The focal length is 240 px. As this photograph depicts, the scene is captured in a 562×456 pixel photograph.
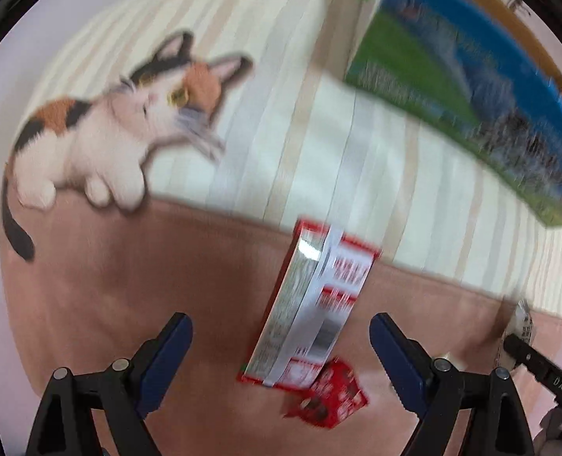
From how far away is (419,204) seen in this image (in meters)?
0.163

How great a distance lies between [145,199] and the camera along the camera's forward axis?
0.491 ft

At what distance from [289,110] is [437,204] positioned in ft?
0.446

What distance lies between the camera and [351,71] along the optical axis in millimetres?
140

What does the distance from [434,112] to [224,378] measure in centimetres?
26.1

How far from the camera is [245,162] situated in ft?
0.505

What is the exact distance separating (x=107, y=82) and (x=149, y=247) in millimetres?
155

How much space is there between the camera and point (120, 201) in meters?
0.145

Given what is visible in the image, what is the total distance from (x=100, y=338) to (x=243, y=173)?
6.86 inches

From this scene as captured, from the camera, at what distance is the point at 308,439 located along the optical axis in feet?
0.515

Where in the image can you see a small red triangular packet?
(329, 399)

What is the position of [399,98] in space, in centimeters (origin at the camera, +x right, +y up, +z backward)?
(8.9, 10.0, -14.7)

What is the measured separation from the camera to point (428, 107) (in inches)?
5.51

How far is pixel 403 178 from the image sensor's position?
0.534 ft

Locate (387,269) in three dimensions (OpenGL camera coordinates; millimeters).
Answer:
(78, -29, -162)
